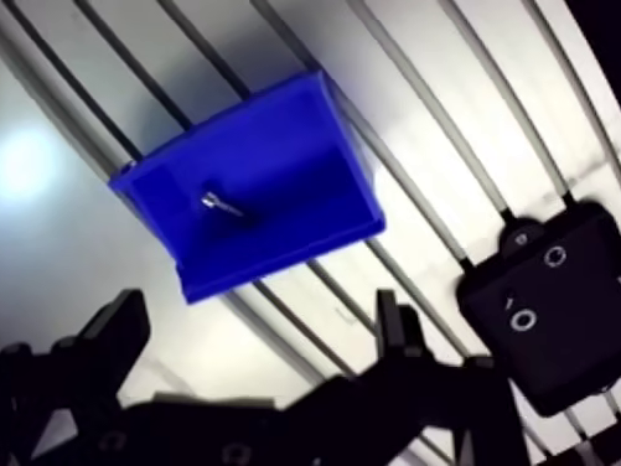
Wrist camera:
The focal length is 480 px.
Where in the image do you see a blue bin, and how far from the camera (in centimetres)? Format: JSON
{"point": [296, 174], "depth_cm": 34.8}

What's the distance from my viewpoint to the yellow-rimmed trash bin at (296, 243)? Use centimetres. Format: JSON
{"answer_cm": null}

